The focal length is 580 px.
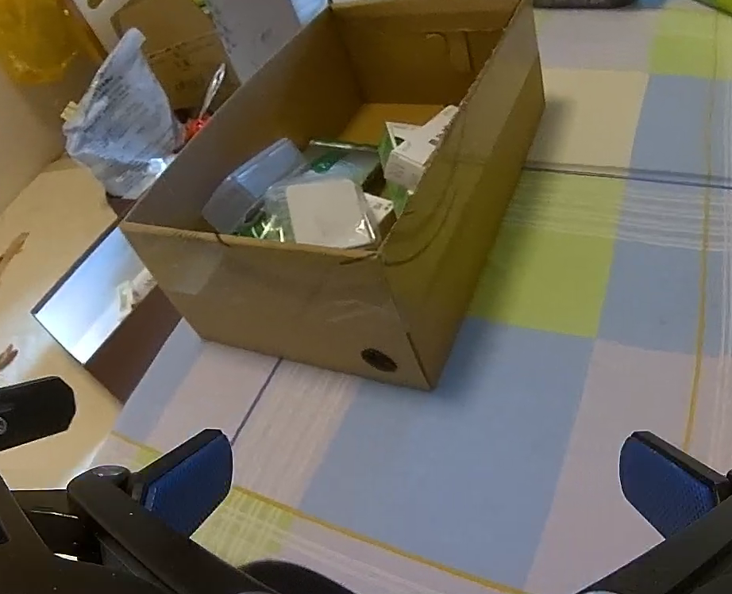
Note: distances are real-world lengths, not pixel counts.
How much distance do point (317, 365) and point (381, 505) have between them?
122mm

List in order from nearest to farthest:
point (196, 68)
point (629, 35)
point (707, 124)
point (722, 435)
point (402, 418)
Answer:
point (722, 435) < point (402, 418) < point (707, 124) < point (629, 35) < point (196, 68)

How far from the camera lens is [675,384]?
33.5cm

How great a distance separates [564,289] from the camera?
0.412 meters

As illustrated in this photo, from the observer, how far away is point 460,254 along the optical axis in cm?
38.4

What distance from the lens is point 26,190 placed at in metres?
1.524

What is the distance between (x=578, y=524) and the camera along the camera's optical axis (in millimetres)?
299

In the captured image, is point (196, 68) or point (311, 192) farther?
point (196, 68)

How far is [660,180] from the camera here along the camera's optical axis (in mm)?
451

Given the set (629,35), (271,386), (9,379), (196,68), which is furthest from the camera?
(196,68)

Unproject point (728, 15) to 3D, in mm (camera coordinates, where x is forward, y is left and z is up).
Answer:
(587, -450, 361)

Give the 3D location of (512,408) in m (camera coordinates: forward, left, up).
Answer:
(0.362, -0.091, -0.070)

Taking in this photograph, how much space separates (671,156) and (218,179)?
1.279 ft

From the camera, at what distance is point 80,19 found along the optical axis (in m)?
1.251

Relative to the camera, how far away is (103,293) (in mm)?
995

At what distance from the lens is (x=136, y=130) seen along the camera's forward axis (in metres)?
1.193

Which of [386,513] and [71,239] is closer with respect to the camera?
[386,513]

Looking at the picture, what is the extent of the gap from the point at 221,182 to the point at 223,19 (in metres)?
0.906

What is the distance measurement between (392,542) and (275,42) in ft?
4.488

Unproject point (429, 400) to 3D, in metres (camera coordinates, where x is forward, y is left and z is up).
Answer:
(0.385, -0.041, -0.068)

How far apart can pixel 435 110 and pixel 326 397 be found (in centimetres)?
34.5

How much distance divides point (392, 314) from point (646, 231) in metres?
0.230

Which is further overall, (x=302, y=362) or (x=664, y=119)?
(x=664, y=119)
